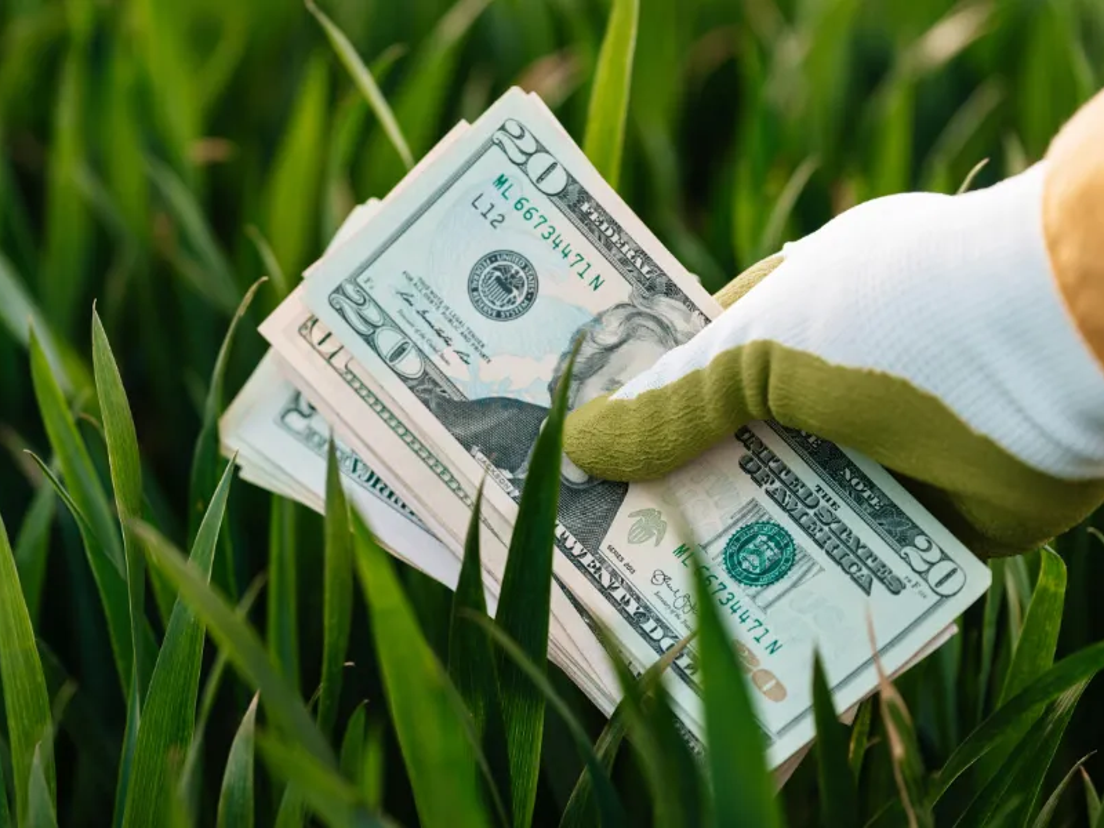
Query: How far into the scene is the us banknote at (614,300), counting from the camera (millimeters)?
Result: 474mm
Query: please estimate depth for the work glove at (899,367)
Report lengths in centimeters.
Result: 37.5cm
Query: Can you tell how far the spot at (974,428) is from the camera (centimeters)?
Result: 37.5cm
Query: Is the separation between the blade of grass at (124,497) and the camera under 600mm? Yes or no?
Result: yes
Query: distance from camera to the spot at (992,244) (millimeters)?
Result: 369mm
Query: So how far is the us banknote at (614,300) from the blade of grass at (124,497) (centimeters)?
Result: 13.8cm
